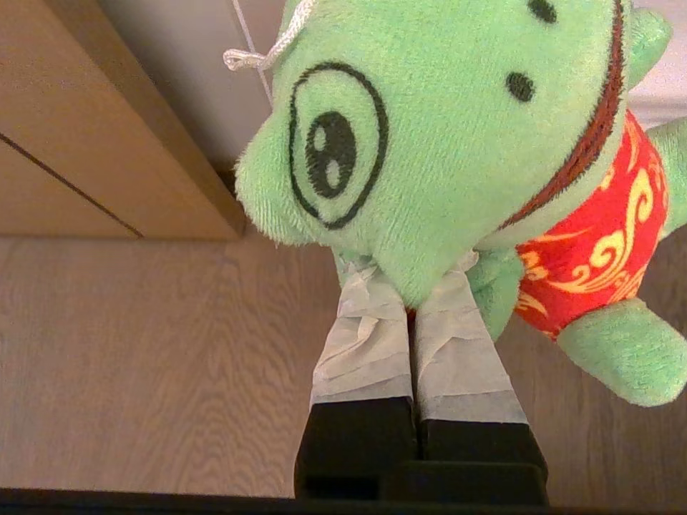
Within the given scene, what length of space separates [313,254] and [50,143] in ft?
1.158

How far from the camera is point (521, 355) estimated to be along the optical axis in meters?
0.631

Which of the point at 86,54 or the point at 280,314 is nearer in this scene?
the point at 86,54

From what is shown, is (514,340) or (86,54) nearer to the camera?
(86,54)

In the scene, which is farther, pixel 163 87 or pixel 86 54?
pixel 163 87

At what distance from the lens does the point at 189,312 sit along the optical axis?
68.4 centimetres

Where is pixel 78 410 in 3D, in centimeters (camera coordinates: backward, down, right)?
(-65.7, 21.7, -37.3)

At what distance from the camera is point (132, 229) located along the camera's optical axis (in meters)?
0.672

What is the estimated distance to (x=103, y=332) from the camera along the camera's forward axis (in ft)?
2.252

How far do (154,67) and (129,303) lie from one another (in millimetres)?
353

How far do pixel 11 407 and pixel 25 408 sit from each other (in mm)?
22

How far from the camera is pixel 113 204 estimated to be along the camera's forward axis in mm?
590

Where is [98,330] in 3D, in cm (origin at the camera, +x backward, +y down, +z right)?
(-68.9, 10.7, -36.0)

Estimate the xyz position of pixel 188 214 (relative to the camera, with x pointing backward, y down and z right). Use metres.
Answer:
(-0.608, -0.055, -0.200)

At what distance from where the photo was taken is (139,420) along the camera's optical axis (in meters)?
0.645

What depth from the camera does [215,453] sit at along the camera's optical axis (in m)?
0.625

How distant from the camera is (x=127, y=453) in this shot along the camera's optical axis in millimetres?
635

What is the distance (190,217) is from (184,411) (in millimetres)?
268

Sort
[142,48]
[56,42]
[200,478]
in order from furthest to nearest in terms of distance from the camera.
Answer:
[200,478] > [142,48] > [56,42]

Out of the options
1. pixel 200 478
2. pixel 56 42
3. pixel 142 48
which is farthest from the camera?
pixel 200 478

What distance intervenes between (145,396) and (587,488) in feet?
1.973

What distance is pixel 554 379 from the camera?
619mm

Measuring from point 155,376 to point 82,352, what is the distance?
0.393 ft
